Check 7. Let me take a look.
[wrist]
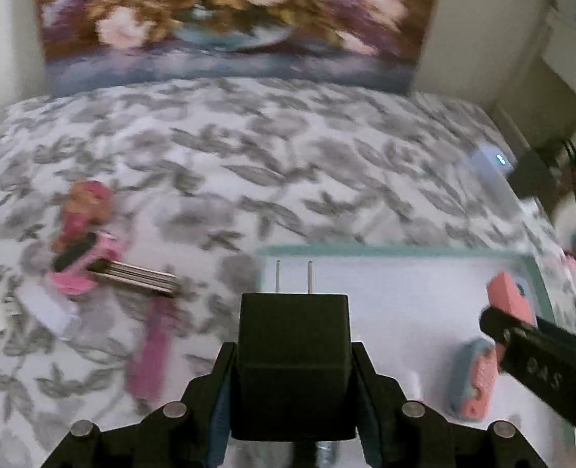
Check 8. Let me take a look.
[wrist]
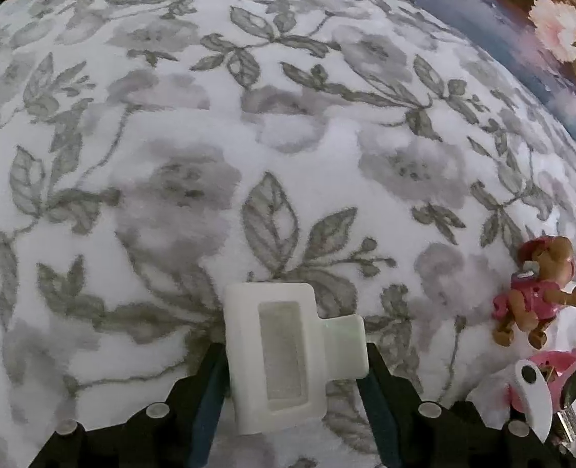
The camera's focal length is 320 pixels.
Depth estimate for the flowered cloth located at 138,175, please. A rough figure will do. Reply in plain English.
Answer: I'd say 0.15 metres.
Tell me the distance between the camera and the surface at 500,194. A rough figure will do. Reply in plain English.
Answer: The depth is 0.19 metres.
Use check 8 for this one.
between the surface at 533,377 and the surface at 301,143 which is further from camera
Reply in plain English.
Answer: The surface at 301,143 is further.
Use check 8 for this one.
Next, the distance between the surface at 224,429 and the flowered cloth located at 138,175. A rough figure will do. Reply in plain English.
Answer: Around 0.13 metres.
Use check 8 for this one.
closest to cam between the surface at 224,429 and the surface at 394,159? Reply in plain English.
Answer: Looks like the surface at 224,429.
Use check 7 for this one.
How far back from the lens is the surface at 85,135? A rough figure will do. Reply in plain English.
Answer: I'd estimate 0.34 metres.
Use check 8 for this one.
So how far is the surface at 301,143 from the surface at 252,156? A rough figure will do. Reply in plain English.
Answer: Estimated: 0.03 metres.
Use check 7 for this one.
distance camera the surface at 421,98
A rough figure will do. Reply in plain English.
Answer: The surface at 421,98 sits about 0.48 metres away.
